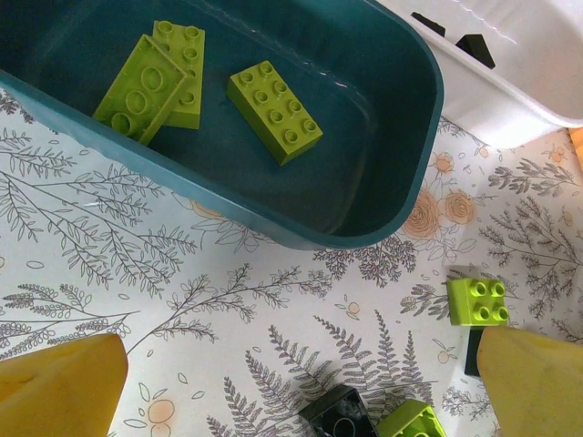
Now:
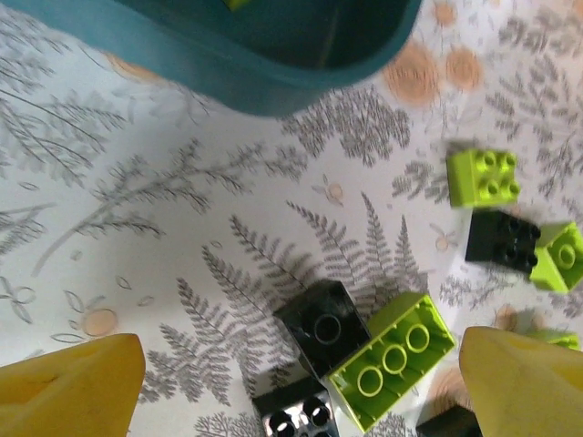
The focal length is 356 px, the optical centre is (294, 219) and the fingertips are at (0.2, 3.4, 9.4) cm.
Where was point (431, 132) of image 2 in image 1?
[433, 260]
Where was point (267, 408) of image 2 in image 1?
out of view
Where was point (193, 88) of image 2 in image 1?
[250, 228]
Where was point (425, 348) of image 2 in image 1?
out of view
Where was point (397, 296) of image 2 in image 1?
[404, 403]
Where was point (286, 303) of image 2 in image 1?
[310, 404]
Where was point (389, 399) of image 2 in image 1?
out of view
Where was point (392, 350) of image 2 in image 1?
out of view
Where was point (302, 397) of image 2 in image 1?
out of view
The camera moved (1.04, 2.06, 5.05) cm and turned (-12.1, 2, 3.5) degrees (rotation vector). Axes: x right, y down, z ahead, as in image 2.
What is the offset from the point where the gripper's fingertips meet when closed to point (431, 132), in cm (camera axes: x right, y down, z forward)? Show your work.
In image 1: (433, 260)
Lens distortion: small
Without the rotation = (433, 260) rotated by (12.1, -2, -3.5) degrees = (419, 176)
Disparity in y = 176 − 132 = 44 px
Pixels from centre = 176 − 219 = -43 px
Depth = (focal length × move down − pixels from centre × move ahead) ÷ disparity = (356 × 2.06 − (-43) × 5.05) ÷ 44 = (733.36 − (-217.15)) ÷ 44 = 950.51 ÷ 44 = 21.6 cm
Right of the camera = (x − centre x) × depth ÷ focal length = (431 − 294) × 21.6 ÷ 356 = 8.3 cm
Down from the camera = (y − centre y) × depth ÷ focal length = (132 − 219) × 21.6 ÷ 356 = -5.3 cm
Offset = (right, down, depth) − fingertips = (8.3, -5.3, 21.6) − (0.2, 3.4, 9.4) = (8.1, -8.7, 12.2) cm
If I closed now, would that point be between the fingertips? no
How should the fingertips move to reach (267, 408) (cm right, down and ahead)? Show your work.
In image 1: out of view, so can't triangulate
Estimated depth ≈ 15.2 cm
Right of the camera = (x − centre x) × depth ÷ focal length = (267 − 294) × 15.2 ÷ 356 = -1.2 cm
Down from the camera = (y − centre y) × depth ÷ focal length = (408 − 219) × 15.2 ÷ 356 = 8.1 cm
Offset = (right, down, depth) − fingertips = (-1.2, 8.1, 15.2) − (0.2, 3.4, 9.4) = (-1.4, 4.7, 5.8) cm
If I closed now, would that point be between the fingertips? no
